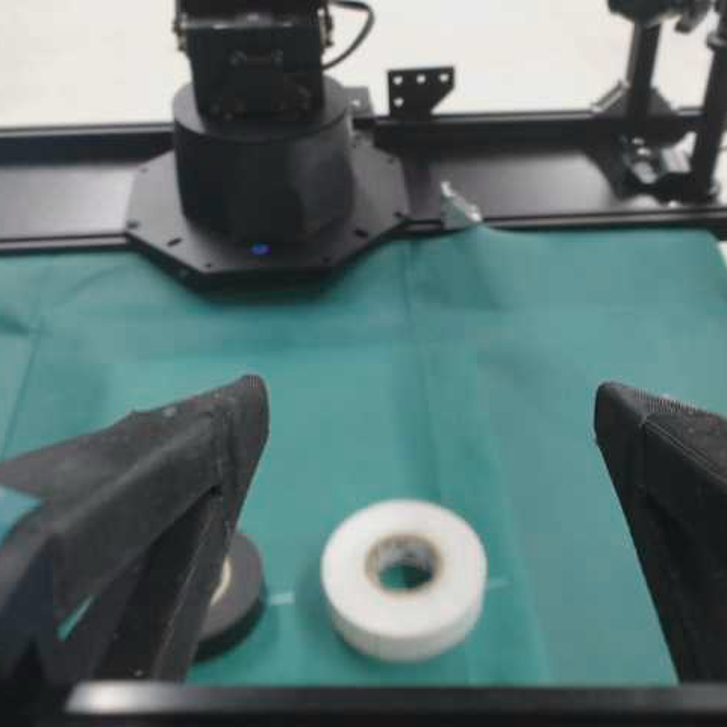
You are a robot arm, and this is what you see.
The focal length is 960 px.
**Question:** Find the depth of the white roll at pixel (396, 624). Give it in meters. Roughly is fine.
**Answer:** 0.44 m

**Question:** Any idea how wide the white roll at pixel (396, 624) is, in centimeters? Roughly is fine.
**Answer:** 8 cm

